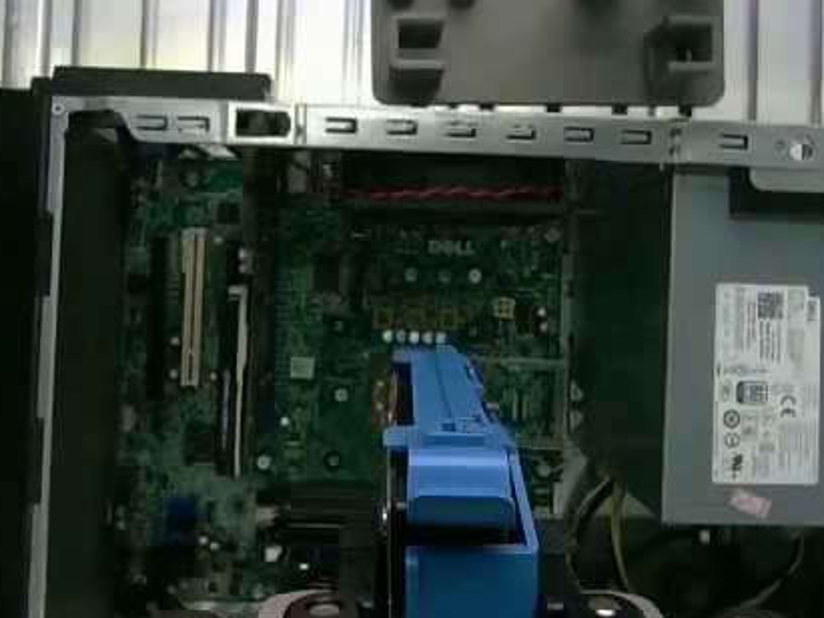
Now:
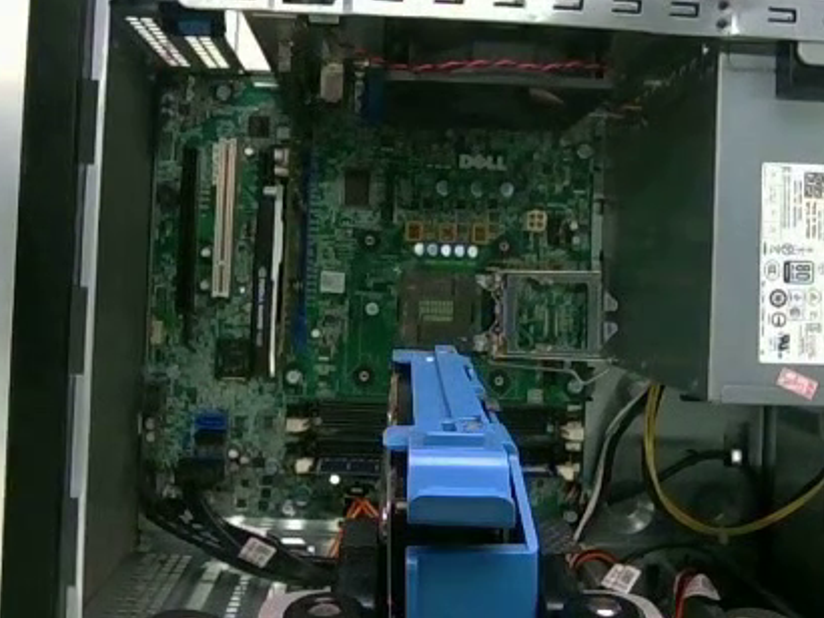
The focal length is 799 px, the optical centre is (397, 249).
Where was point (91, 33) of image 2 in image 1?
[46, 163]
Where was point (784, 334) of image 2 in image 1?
[738, 454]
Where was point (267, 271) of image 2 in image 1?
[231, 374]
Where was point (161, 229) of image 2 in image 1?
[131, 315]
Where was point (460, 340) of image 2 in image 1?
hidden
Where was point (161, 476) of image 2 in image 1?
[132, 561]
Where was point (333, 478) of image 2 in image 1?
[302, 565]
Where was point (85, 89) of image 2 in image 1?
[40, 221]
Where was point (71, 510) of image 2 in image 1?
out of view
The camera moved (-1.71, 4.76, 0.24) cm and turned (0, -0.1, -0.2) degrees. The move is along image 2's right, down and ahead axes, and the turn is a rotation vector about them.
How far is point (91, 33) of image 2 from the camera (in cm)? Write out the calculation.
Match in image 1: (46, 163)
Lens distortion: small
Without the rotation = (46, 163) rotated by (0, 0.1, 0.2) degrees = (48, 162)
Parallax in y = 162 − 33 = 129 px
Pixels from centre = 162 − 249 = -87 px
Depth = (focal length × move down − pixels from centre × move ahead) ÷ parallax = (799 × 4.76 − (-87) × 0.24) ÷ 129 = (3803.24 − (-20.88)) ÷ 129 = 3824.12 ÷ 129 = 29.6 cm
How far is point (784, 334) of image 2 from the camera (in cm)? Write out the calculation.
Match in image 1: (738, 454)
Lens distortion: small
Without the rotation = (738, 454) rotated by (0, 0.1, 0.2) degrees = (739, 455)
Parallax in y = 455 − 334 = 121 px
Pixels from centre = 455 − 249 = 206 px
Depth = (focal length × move down − pixels from centre × move ahead) ÷ parallax = (799 × 4.76 − 206 × 0.24) ÷ 121 = (3803.24 − 49.44) ÷ 121 = 3753.8 ÷ 121 = 31.0 cm
